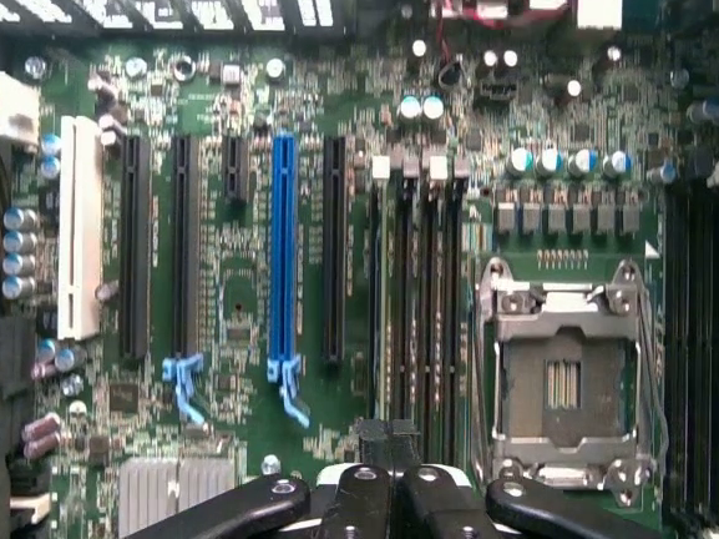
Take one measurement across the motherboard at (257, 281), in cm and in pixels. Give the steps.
Actual size: about 27.4 cm
Opposite edges: (4, 286), (667, 273)
Apparent size = sqrt((667 - 4)^2 + (286 - 273)^2) = 663 px
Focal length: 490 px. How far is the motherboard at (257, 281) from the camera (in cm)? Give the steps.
Depth = focal length * actual size / apparent size = 490 * 27.4 / 663 = 20.3 cm
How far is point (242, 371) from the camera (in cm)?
20.4
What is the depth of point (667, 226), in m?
0.21
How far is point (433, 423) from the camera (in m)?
0.20
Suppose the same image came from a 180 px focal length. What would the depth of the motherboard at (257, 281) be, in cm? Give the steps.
Depth = focal length * actual size / apparent size = 180 * 27.4 / 663 = 7.4 cm
